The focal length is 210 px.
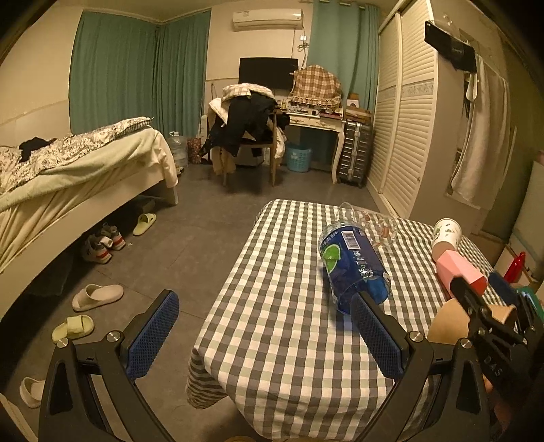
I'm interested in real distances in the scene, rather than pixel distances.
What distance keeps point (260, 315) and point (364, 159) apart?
2.21 metres

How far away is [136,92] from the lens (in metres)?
2.13

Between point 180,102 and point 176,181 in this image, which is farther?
point 180,102

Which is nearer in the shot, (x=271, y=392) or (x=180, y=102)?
(x=271, y=392)

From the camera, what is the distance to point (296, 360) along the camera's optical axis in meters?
0.17

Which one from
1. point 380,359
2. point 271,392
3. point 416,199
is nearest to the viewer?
point 380,359

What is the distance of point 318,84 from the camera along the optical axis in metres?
1.89

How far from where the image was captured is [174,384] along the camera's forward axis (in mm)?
508

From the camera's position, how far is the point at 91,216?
2.550 feet

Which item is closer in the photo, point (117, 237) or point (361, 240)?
point (361, 240)

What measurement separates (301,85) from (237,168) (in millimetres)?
1262

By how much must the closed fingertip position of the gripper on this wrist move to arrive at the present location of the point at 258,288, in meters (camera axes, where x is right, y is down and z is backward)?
(-0.007, 0.032, -0.116)

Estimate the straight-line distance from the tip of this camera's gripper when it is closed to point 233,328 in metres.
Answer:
0.10

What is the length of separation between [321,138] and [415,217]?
1574 millimetres

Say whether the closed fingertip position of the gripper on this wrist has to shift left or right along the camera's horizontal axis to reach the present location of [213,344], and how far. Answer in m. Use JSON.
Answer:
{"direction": "left", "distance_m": 0.050}

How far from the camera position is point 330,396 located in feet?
0.45

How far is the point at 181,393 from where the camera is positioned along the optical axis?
0.49m

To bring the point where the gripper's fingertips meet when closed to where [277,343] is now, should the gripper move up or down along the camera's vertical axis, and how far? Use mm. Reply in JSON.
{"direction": "down", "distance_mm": 74}

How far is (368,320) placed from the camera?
8.4cm

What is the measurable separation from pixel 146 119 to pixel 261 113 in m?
0.77

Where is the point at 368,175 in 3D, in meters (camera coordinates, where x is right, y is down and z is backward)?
(1.208, -0.662, -2.151)

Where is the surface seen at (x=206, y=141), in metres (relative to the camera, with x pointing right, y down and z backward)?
(-0.511, -0.812, -1.681)

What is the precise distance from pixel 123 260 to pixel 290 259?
1054 mm

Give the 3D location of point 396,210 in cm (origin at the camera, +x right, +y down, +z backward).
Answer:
(101.1, -17.1, -136.3)

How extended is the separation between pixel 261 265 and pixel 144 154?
43.94 inches

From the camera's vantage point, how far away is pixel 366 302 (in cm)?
9.1

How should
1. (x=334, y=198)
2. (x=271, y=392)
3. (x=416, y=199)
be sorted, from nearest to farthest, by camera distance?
(x=271, y=392) < (x=416, y=199) < (x=334, y=198)
